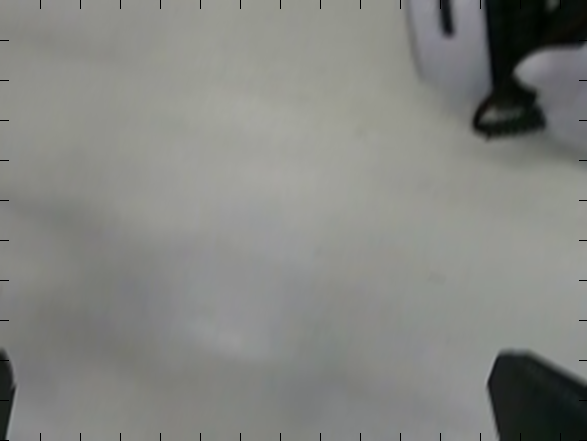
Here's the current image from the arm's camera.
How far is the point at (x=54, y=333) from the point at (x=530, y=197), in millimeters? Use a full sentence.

The distance of the point at (x=54, y=333) from the point at (x=530, y=197) is about 280 millimetres.

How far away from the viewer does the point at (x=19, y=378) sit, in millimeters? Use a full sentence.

The point at (x=19, y=378) appears at a camera distance of 482 millimetres.

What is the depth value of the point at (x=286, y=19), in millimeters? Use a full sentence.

The picture puts the point at (x=286, y=19) at a depth of 426 millimetres.

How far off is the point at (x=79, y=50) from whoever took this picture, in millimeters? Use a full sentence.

Along the camera's viewing axis, the point at (x=79, y=50) is 476 millimetres out.

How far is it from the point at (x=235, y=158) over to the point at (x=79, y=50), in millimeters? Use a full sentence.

The distance of the point at (x=235, y=158) from the point at (x=79, y=50) is about 125 millimetres.

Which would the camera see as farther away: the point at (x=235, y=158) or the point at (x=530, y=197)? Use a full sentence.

Of the two, the point at (x=235, y=158) and the point at (x=530, y=197), the farther is the point at (x=235, y=158).

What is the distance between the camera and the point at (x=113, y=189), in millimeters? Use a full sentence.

Relative to the camera, the point at (x=113, y=189) sits at a depth of 462 millimetres.

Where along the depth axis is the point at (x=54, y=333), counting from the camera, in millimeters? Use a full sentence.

From the viewpoint of this photo, the point at (x=54, y=333) is 473 millimetres away.

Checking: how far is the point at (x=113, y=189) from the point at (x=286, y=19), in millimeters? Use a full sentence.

The distance of the point at (x=113, y=189) from the point at (x=286, y=19) is about 138 millimetres.

